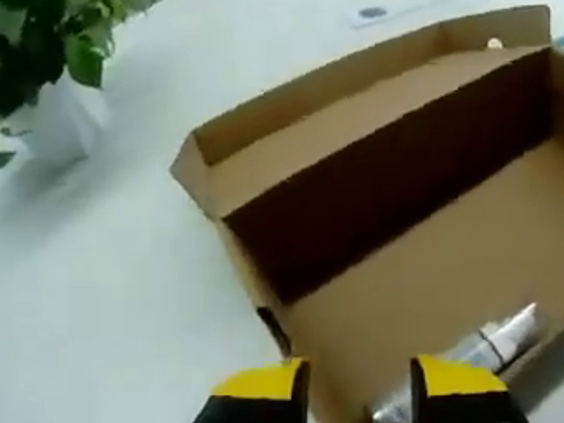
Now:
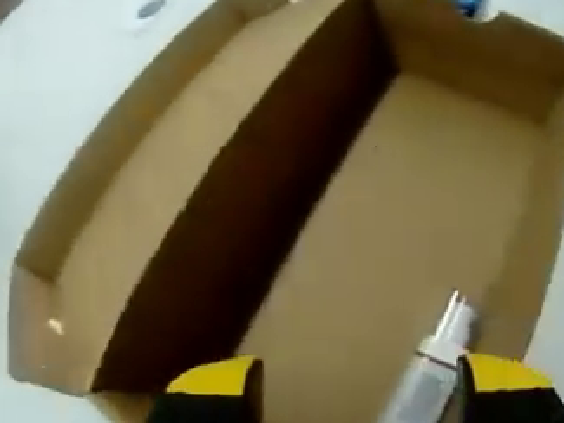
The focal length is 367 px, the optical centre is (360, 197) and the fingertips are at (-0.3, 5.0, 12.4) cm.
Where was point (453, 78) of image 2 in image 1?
out of view
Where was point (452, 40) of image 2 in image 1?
out of view
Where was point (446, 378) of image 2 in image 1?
[493, 363]
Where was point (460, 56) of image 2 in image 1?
out of view
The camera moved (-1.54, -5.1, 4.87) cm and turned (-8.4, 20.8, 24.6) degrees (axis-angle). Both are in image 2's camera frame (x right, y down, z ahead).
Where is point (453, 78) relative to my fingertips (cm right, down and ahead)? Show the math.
Match in image 1: out of view, so can't triangulate
Estimated depth ≈ 26.5 cm
Right of the camera ≈ 7.1 cm
Down from the camera ≈ -9.1 cm
Offset = (right, down, depth) − fingertips = (7.1, -9.1, 26.5) − (-0.3, 5.0, 12.4) = (7.4, -14.1, 14.1) cm
Between the fingers? no
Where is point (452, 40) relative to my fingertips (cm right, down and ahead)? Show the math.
Match in image 1: out of view, so can't triangulate
Estimated depth ≈ 23.4 cm
Right of the camera ≈ 6.4 cm
Down from the camera ≈ -10.9 cm
Offset = (right, down, depth) − fingertips = (6.4, -10.9, 23.4) − (-0.3, 5.0, 12.4) = (6.7, -15.9, 11.0) cm
Between the fingers? no
